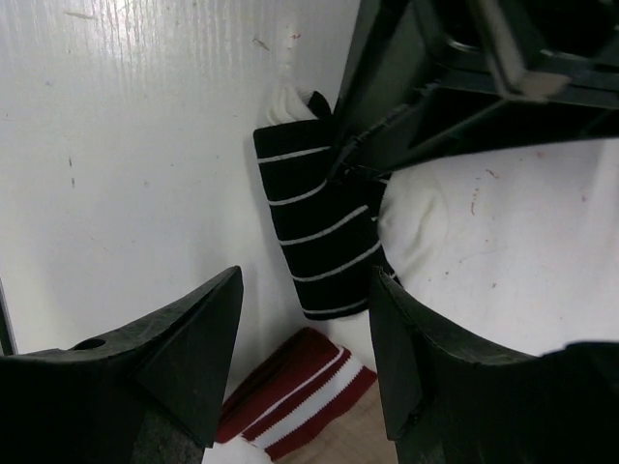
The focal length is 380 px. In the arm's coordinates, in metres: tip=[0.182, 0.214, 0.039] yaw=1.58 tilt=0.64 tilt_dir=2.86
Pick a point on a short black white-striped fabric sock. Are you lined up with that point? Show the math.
Short black white-striped fabric sock: at (325, 227)
Spot straight below the gripper: (301, 271)
Gap right in the image ≈ 0.009 m
Gap up in the image ≈ 0.018 m
Image right, in the arm's axes = (cos(yaw), sin(yaw)) = (cos(1.58), sin(1.58)) = (-0.009, 1.000)
Image up, in the arm's axes = (-sin(yaw), cos(yaw)) = (-1.000, -0.009)
Move = gap right × image right + gap up × image up = 0.009 × (-0.009, 1.000) + 0.018 × (-1.000, -0.009) = (-0.018, 0.009) m
Target = tip + move = (0.182, 0.214) + (-0.018, 0.009) = (0.164, 0.223) m
Length of the move = √((-0.018)² + 0.009²) = 0.02012 m
Lined up (within 0.02 m)? 0.02012 ≥ 0.02, so no
